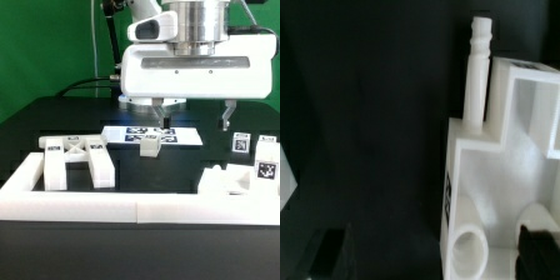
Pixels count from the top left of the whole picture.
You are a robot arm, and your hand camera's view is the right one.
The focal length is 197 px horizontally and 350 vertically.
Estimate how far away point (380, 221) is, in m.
0.180
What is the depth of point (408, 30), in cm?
15.0
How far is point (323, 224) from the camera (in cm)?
17.9
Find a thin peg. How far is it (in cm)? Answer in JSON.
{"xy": [480, 69], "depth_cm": 13.8}
